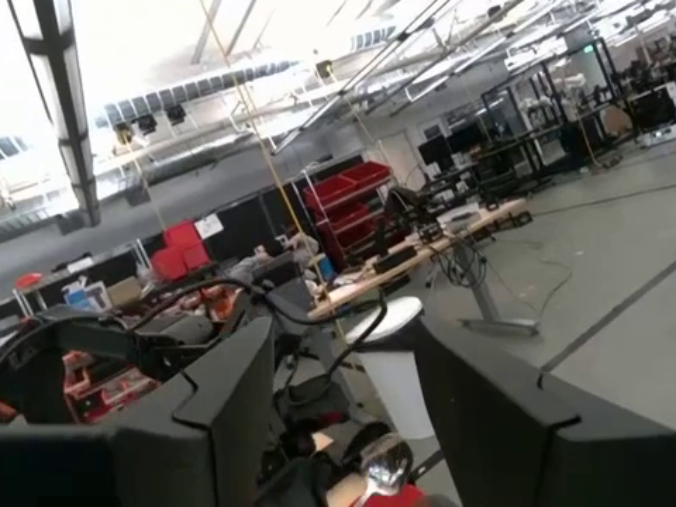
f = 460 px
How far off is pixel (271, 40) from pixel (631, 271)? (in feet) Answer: about 11.7ft
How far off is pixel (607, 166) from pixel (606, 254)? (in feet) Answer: about 9.6ft
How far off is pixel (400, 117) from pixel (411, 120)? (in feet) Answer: about 0.5ft
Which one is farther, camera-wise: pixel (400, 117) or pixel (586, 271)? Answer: pixel (400, 117)
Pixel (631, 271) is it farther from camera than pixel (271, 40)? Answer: no
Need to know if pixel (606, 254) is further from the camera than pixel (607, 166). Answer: no
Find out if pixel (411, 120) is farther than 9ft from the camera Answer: yes
